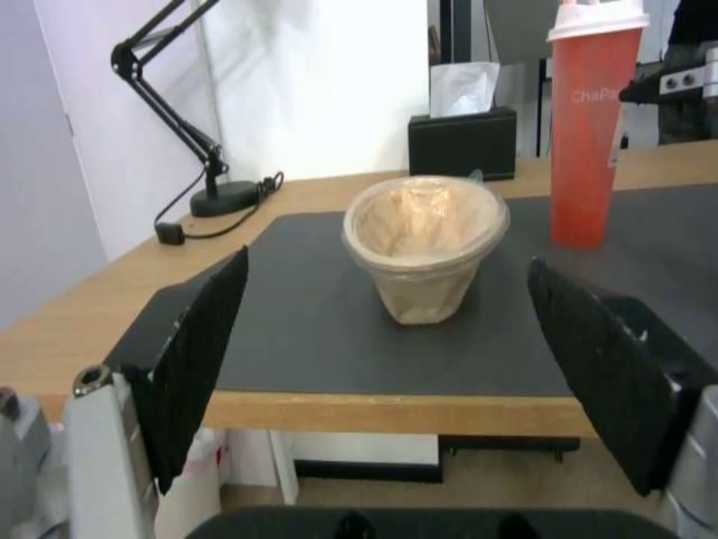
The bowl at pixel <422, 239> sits 416 mm from the camera.
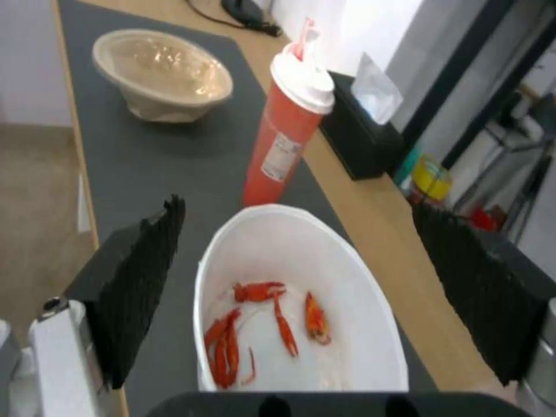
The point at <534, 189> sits 2054 mm from the camera.
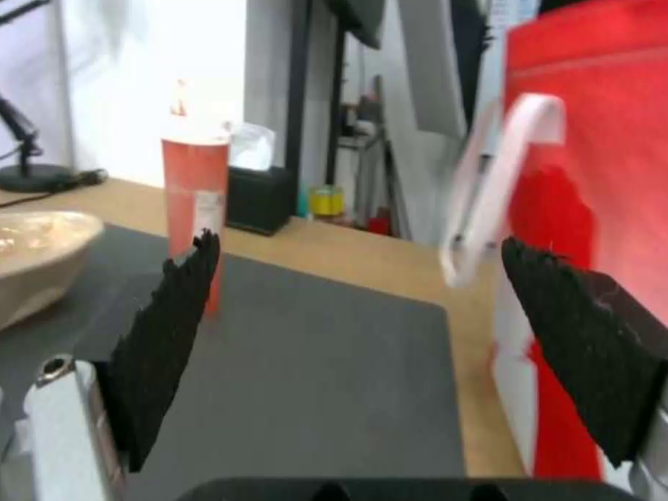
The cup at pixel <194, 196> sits 412 mm from the camera.
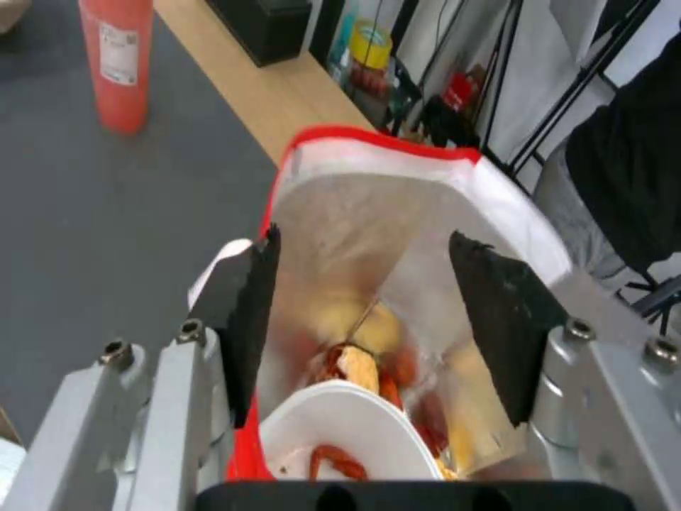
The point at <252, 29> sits 669 mm from the camera.
